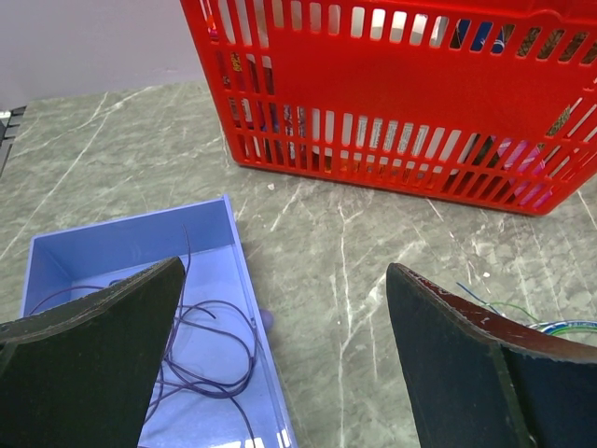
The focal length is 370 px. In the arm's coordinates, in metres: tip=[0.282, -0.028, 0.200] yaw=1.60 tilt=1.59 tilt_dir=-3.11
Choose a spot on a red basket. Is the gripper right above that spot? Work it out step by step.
Red basket: at (434, 98)
Where the gripper would land: (288, 402)
Error right in the picture ≈ 0.125 m
Error up in the picture ≈ 0.213 m
Picture right, in the arm's axes = (cos(yaw), sin(yaw)) = (cos(1.60), sin(1.60)) = (-0.029, 1.000)
Picture up, in the arm's axes = (-sin(yaw), cos(yaw)) = (-1.000, -0.029)
Move = error right × picture right + error up × picture up = 0.125 × (-0.029, 1.000) + 0.213 × (-1.000, -0.029) = (-0.217, 0.119) m
New position = tip + move = (0.282, -0.028) + (-0.217, 0.119) = (0.065, 0.091) m
Length of the move = √((-0.217)² + 0.119²) = 0.247 m
Lined up (within 0.02 m)? 0.247 ≥ 0.02, so no
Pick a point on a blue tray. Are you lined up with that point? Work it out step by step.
Blue tray: at (98, 254)
Where the gripper would land: (288, 402)
Error right in the picture ≈ -0.180 m
Error up in the picture ≈ 0.113 m
Picture right, in the arm's axes = (cos(yaw), sin(yaw)) = (cos(1.60), sin(1.60)) = (-0.029, 1.000)
Picture up, in the arm's axes = (-sin(yaw), cos(yaw)) = (-1.000, -0.029)
Move = error right × picture right + error up × picture up = -0.180 × (-0.029, 1.000) + 0.113 × (-1.000, -0.029) = (-0.108, -0.183) m
New position = tip + move = (0.282, -0.028) + (-0.108, -0.183) = (0.174, -0.211) m
Length of the move = √((-0.108)² + (-0.183)²) = 0.212 m
Lined up (within 0.02 m)? 0.212 ≥ 0.02, so no
